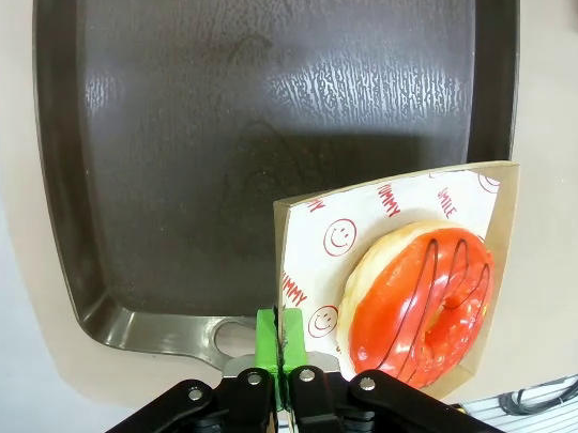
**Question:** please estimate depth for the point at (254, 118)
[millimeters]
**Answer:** approx. 225 mm

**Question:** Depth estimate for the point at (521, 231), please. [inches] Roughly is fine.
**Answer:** approx. 10 in

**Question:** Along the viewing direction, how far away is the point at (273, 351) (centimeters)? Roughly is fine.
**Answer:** approx. 12 cm

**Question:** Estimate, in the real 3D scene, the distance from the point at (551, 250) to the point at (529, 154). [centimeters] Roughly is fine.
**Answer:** approx. 9 cm

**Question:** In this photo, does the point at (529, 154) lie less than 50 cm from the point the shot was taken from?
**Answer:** yes

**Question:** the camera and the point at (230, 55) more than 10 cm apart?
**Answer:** yes

